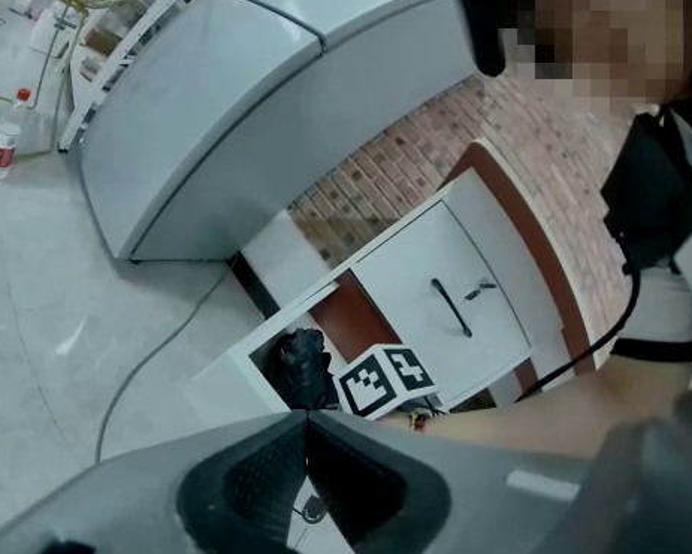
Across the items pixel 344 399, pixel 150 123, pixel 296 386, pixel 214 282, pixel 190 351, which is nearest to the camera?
pixel 344 399

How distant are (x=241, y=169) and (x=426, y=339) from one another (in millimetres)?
559

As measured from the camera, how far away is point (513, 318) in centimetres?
35.7

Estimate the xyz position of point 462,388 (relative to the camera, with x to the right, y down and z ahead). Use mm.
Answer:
(220, 198, 372)

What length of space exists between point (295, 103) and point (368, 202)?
0.540m

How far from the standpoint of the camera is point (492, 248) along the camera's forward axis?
357 mm

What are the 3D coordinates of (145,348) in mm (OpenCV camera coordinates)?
(-444, 155, 368)

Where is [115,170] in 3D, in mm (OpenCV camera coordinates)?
(-539, -282, 356)

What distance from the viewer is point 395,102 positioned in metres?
0.694

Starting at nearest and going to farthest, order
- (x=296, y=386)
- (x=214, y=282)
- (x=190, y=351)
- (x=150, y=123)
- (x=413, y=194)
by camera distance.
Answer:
(x=296, y=386), (x=150, y=123), (x=190, y=351), (x=214, y=282), (x=413, y=194)

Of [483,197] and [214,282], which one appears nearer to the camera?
[483,197]

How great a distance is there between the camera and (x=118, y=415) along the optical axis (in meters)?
0.233

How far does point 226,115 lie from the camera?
1.088 ft

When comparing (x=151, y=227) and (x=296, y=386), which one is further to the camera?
(x=151, y=227)

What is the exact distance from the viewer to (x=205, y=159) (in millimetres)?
385

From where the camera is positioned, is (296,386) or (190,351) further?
(190,351)

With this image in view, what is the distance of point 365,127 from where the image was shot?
2.419ft

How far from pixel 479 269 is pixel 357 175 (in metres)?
0.716

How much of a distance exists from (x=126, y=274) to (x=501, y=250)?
826 millimetres

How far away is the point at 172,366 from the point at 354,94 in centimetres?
83.4

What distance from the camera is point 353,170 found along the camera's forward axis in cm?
92.5

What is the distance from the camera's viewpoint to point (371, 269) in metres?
0.380

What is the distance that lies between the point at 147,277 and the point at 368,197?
843mm
